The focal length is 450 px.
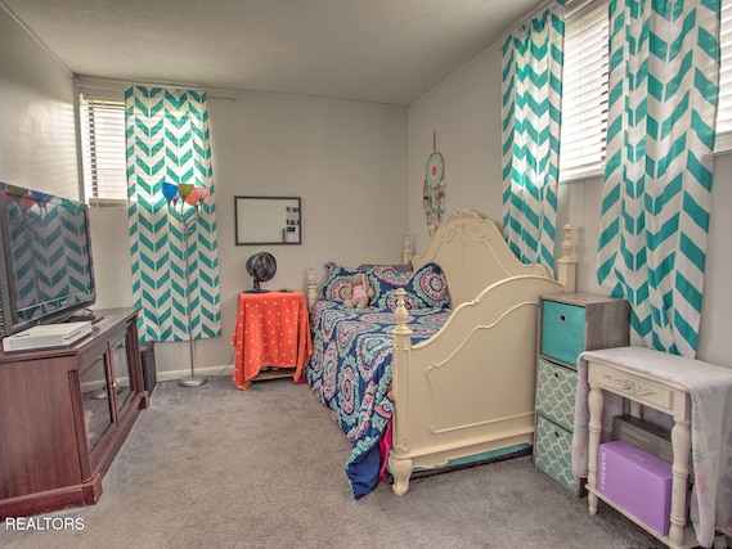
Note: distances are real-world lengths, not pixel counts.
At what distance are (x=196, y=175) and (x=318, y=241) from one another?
116 cm

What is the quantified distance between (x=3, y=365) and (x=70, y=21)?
200 centimetres

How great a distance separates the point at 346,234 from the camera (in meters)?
4.20

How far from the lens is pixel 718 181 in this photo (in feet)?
5.42

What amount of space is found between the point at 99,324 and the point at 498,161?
2573 millimetres

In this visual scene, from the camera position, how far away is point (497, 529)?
5.81 feet

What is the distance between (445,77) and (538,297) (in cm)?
212

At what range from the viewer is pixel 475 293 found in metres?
3.07

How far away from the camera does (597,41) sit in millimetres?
2221

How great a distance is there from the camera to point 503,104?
109 inches

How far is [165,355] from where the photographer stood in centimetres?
383

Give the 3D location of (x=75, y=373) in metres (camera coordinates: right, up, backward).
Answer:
(-1.26, -0.43, -1.99)

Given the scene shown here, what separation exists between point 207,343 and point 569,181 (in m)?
3.11

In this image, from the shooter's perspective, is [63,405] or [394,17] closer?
[63,405]

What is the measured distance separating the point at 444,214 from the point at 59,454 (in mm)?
2876

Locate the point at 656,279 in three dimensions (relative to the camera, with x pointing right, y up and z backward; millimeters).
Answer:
(1200, -21, -1811)

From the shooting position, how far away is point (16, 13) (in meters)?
2.57

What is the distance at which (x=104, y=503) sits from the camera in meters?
2.04

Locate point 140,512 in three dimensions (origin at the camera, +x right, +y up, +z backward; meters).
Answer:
(-0.97, -1.03, -1.96)

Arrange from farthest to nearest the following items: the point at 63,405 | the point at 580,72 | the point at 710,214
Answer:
the point at 580,72 → the point at 63,405 → the point at 710,214

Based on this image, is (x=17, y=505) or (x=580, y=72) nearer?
(x=17, y=505)

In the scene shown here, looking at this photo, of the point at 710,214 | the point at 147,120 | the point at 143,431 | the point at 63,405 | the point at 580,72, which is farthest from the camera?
the point at 147,120

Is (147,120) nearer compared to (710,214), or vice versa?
(710,214)
